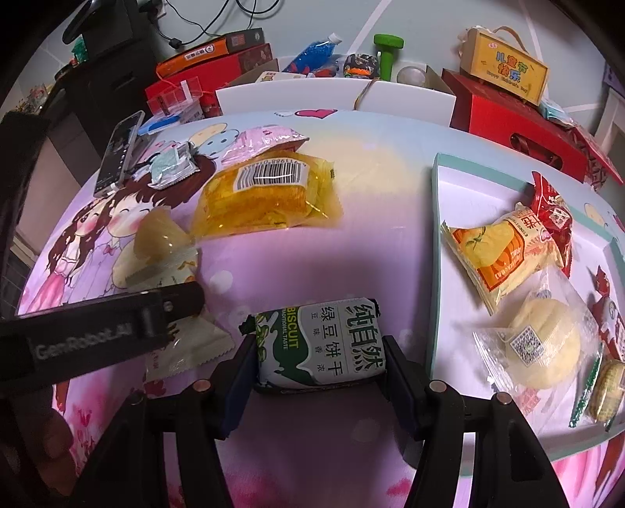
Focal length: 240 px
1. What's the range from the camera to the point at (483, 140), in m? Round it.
About 0.24 meters.
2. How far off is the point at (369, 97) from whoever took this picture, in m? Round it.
About 0.28 meters.
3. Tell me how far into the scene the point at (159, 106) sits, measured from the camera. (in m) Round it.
About 0.35 meters.
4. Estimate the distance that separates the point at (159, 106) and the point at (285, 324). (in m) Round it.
About 0.57 meters.
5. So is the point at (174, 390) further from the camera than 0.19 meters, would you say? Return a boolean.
False
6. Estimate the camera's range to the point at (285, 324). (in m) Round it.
About 0.11 meters.
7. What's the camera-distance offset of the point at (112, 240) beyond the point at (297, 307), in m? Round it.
About 0.07 meters.
